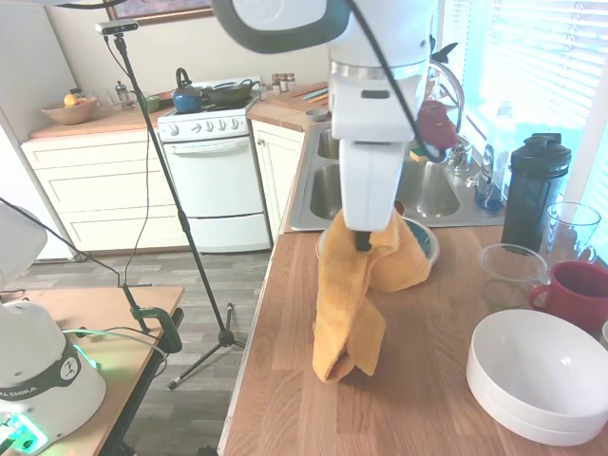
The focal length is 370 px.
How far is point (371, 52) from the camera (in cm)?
29.3
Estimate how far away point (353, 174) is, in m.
0.298
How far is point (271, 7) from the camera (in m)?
0.271
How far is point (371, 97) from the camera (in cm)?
29.4
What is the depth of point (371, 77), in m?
0.301
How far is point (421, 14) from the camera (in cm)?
28.3
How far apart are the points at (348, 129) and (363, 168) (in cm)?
3.3
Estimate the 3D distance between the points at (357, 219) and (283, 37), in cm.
15.4
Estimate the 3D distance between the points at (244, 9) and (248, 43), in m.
0.025
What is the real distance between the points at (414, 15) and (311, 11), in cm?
7.9
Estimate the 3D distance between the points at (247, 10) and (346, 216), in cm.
17.5
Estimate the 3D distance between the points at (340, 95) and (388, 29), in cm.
5.8
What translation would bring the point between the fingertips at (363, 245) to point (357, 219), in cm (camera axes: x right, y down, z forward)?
-2.8, -2.9, -14.3
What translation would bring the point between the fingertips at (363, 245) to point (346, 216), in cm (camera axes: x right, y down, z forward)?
-3.7, -3.2, -14.2
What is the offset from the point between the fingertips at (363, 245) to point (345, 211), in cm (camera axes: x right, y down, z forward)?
-3.8, -3.6, -14.5
